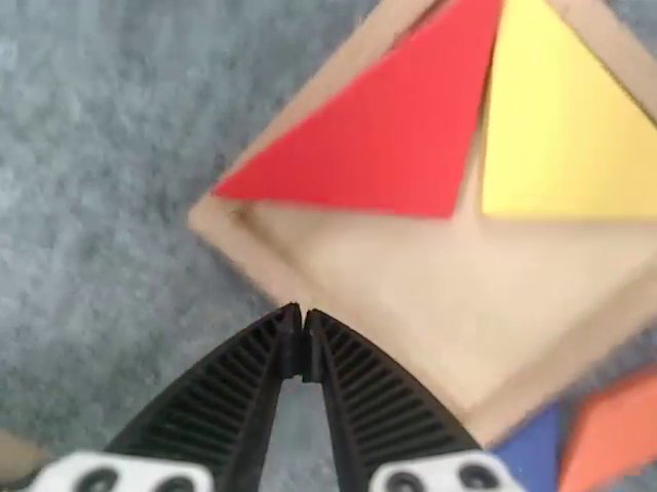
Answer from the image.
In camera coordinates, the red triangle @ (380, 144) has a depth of 0.129 m.
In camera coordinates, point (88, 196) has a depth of 0.146 m.
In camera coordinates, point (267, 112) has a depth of 0.139 m.
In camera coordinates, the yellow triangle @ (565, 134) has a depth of 0.127 m.
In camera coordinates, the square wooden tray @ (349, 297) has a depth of 0.149 m.
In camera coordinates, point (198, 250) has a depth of 0.149 m.
